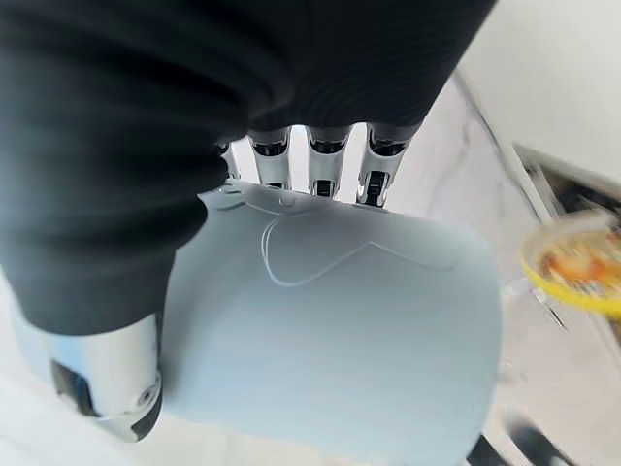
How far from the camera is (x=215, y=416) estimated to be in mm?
96

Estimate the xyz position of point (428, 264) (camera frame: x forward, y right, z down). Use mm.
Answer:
(96, 41, 5)

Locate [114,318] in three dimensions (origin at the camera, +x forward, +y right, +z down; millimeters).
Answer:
(64, -38, 14)

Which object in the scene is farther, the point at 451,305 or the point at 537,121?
the point at 537,121

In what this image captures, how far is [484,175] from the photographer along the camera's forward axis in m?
0.644

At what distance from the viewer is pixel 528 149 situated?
0.480 metres

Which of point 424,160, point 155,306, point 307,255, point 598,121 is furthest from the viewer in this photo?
point 424,160

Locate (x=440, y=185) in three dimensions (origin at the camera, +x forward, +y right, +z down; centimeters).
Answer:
(67.0, 31.4, -13.9)

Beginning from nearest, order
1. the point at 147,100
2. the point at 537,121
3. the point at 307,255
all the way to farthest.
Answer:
1. the point at 147,100
2. the point at 307,255
3. the point at 537,121

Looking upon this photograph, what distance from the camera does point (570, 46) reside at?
0.253 m

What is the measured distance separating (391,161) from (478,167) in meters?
0.624

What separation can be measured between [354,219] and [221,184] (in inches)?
1.97

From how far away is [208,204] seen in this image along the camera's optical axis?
105 mm

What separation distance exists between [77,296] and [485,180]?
753 mm

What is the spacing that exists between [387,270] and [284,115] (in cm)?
5.4

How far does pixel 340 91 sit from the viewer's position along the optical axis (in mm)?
73

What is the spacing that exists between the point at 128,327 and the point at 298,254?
49 mm

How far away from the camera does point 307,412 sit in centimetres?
8.8

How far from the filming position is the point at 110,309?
6.3 centimetres

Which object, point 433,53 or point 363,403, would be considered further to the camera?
point 363,403

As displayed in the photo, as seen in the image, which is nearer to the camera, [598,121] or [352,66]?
[352,66]

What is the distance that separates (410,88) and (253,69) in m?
0.041

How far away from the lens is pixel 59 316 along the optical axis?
0.198ft
